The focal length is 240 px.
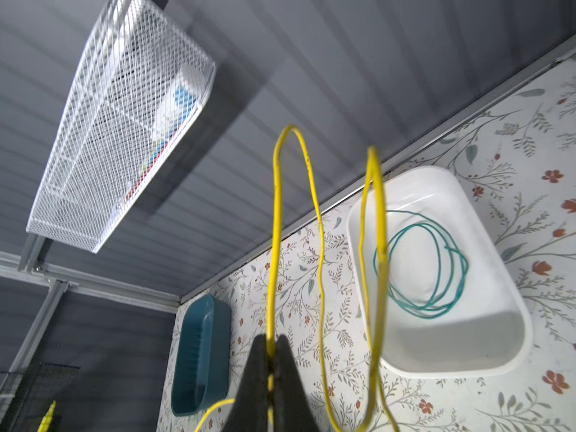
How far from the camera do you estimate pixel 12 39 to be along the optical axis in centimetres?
28.1

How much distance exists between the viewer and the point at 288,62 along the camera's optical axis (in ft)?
1.147

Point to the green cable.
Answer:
(425,313)

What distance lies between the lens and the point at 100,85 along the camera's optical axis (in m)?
0.224

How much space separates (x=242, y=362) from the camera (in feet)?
1.826

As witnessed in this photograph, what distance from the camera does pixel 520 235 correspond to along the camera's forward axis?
0.314 m

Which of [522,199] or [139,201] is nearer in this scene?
[522,199]

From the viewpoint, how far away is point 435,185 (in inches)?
14.64

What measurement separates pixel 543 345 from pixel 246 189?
480 millimetres

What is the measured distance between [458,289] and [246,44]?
0.414 metres

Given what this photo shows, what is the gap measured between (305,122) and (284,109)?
44 mm

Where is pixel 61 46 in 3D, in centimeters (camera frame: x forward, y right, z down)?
(29.5, -30.0, -21.0)

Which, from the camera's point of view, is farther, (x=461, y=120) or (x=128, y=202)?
(x=461, y=120)

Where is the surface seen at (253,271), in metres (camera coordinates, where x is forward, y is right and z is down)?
(0.655, -0.098, 0.141)

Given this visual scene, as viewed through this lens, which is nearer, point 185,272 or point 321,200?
point 321,200

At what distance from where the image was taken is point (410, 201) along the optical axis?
1.315ft

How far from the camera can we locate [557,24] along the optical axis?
0.360 metres

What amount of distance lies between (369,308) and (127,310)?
2.760ft
